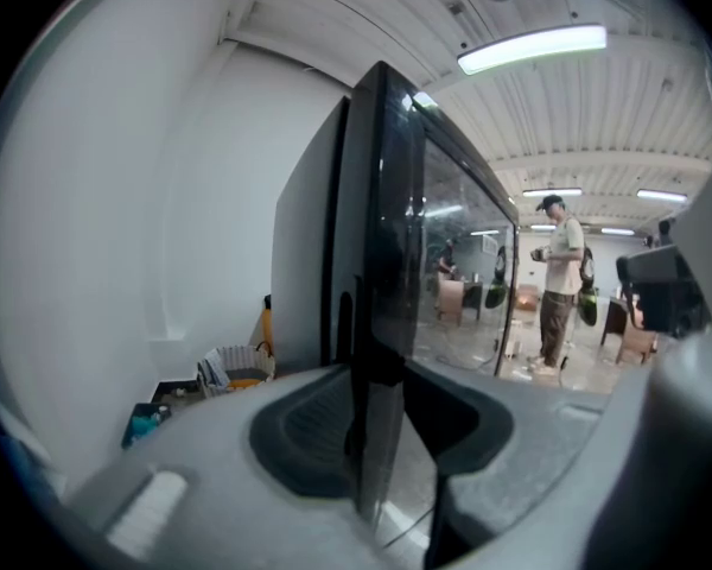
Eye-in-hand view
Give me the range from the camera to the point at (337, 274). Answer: The point at (337, 274) sits about 11.1 cm away.
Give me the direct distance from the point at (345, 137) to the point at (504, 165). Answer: Roughly 375.2 cm in a straight line.
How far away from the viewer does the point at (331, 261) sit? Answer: It's about 11.6 cm away.
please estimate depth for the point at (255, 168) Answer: 108.2 cm, roughly.
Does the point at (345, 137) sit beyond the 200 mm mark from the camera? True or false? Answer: False.
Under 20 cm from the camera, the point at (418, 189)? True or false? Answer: True.
